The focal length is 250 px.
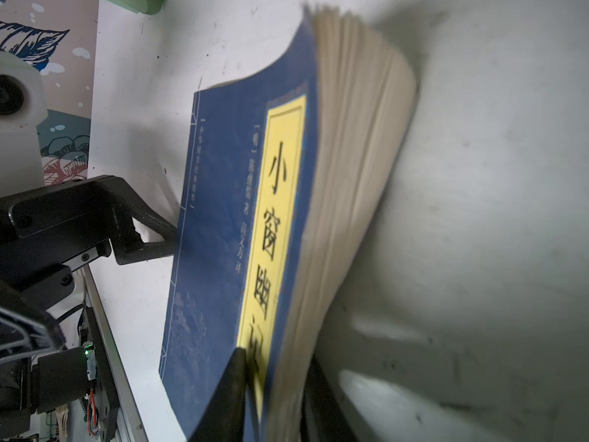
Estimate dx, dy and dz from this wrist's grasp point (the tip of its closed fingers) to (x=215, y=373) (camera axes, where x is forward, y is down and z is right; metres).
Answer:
(0.030, 0.024, -0.031)

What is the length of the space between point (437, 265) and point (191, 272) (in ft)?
0.41

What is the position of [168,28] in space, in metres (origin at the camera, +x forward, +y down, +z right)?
(0.187, -0.143, -0.101)

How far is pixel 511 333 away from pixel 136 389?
308mm

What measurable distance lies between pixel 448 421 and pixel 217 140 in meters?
0.13

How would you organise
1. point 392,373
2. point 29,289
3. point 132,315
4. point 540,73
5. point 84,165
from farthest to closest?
point 84,165 > point 132,315 > point 29,289 > point 392,373 > point 540,73

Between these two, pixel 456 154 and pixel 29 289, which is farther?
pixel 29 289

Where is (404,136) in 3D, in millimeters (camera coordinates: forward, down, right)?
(72, -22, 30)

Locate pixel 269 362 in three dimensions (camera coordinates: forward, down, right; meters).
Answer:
(0.076, 0.040, -0.008)

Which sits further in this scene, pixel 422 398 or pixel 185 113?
pixel 185 113

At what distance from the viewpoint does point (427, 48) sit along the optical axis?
0.07 m

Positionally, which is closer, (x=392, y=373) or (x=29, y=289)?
(x=392, y=373)

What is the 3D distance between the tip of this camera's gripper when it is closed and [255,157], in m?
0.07

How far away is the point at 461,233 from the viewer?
6.5 cm

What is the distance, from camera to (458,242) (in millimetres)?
66

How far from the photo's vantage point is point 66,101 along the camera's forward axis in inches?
17.83

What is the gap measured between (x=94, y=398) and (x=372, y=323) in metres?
0.42

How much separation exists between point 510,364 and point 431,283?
2.1 cm

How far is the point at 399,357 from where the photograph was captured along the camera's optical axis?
7.7cm

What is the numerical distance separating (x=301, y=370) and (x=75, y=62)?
25.96 inches

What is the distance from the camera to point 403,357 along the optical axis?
7.6 centimetres

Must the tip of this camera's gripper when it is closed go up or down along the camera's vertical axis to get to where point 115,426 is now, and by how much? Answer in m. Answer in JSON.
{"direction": "down", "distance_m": 0.178}

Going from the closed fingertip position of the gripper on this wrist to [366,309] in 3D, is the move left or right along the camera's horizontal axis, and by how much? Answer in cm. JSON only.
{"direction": "right", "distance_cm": 3.3}

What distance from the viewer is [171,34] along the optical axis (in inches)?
7.18

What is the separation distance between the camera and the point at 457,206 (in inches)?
2.57

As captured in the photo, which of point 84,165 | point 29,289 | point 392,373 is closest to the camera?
point 392,373

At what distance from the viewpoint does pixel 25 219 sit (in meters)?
0.14
